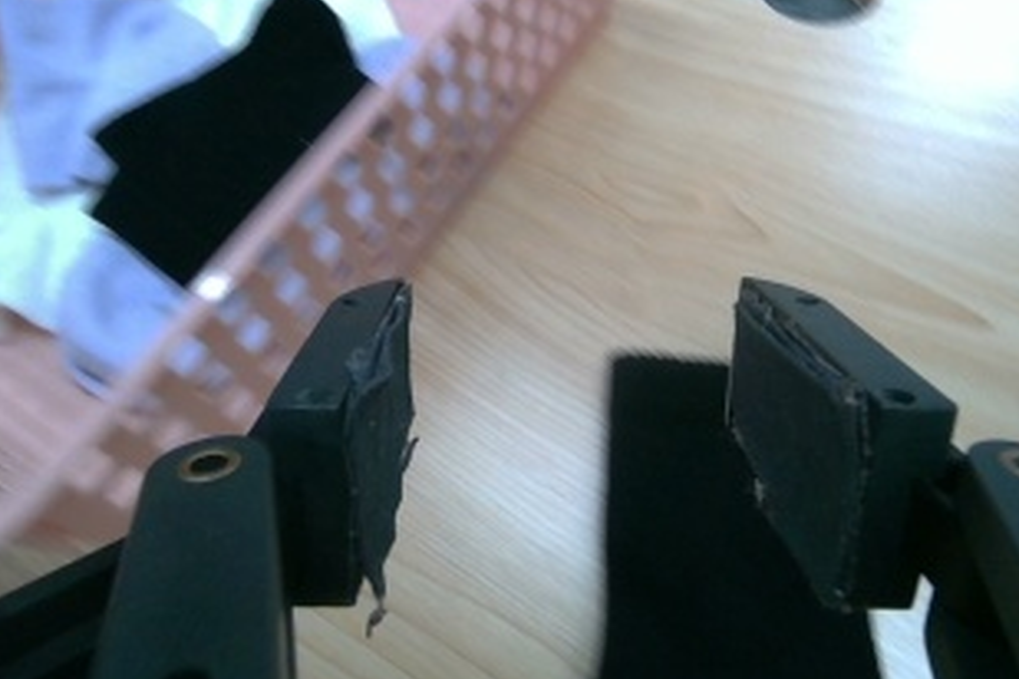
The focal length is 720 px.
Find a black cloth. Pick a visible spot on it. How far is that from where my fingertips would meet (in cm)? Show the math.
Where the fingertips would meet: at (566, 347), depth ≈ 11.2 cm
Black cloth: at (202, 149), depth ≈ 25.5 cm
Ahead = object depth - fingertip depth = 25.5 - 11.2 = 14.3 cm
Right of the fingertips ≈ -11.8 cm
Down from the fingertips ≈ -6.0 cm
Straight-line distance = sqrt(ahead^2 + right^2 + down^2) = sqrt(14.3^2 + (-11.8)^2 + (-6.0)^2) = 19.5 cm
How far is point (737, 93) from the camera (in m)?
0.28
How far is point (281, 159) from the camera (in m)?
0.25
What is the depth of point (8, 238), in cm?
25.9
